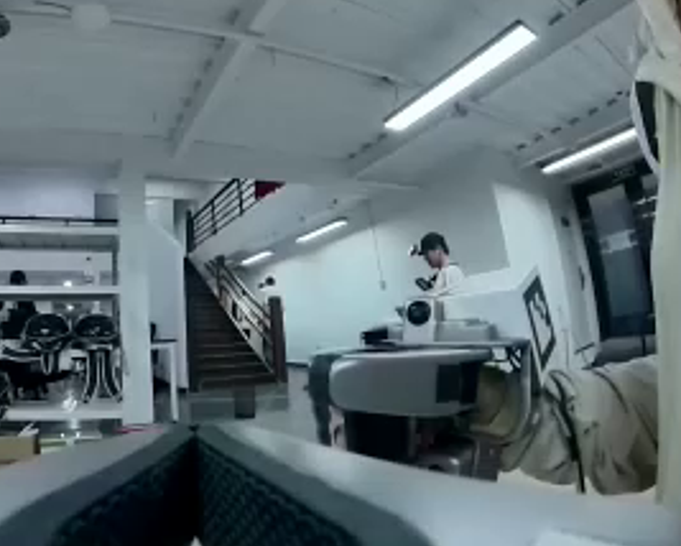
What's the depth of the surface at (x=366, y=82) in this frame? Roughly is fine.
Its depth is about 292 centimetres.

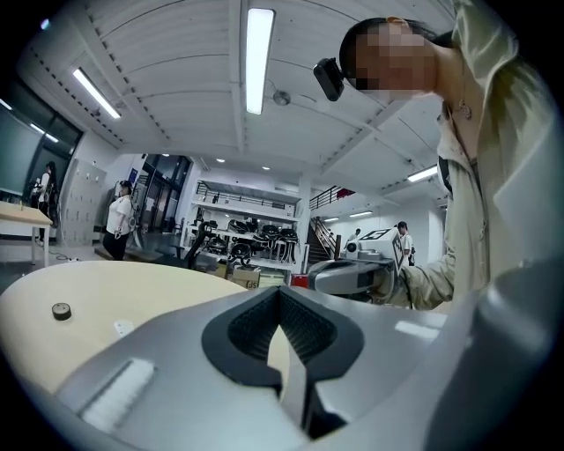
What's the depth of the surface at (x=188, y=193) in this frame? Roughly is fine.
Its depth is about 609 centimetres.

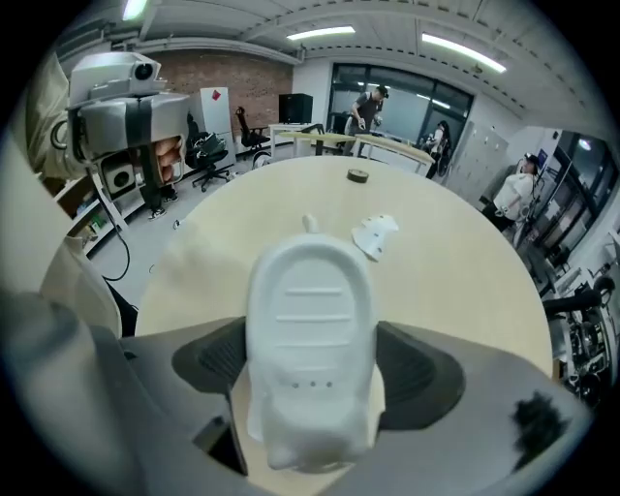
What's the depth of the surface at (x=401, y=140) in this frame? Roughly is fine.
Its depth is about 284 centimetres.

